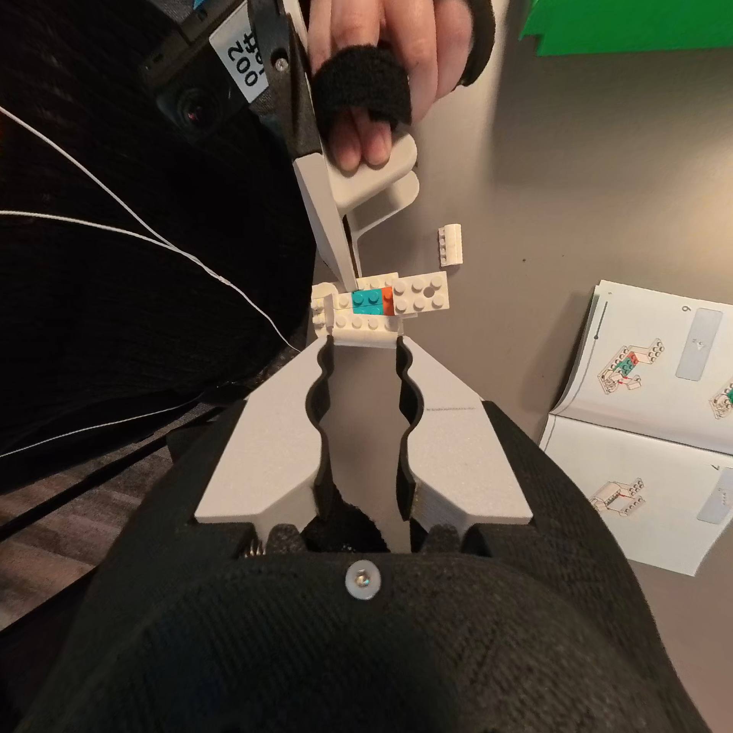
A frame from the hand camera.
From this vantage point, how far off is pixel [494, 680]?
approx. 0.040 m
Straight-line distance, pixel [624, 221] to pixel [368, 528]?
approx. 0.377 m
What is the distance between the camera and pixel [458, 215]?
approx. 0.266 m
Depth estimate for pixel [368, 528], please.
approx. 0.350 m
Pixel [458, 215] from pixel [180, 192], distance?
approx. 0.232 m
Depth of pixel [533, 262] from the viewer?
approx. 0.264 m
